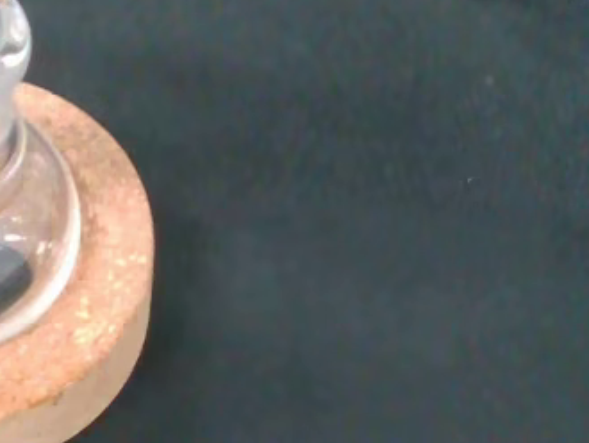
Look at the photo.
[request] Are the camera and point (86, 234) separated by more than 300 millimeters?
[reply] no
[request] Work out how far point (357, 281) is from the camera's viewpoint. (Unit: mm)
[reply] about 298 millimeters
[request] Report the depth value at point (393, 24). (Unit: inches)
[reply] about 14 inches
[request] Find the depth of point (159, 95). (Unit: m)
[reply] about 0.32 meters
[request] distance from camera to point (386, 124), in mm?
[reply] about 326 millimeters
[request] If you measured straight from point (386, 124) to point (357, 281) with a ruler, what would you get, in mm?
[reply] about 54 millimeters
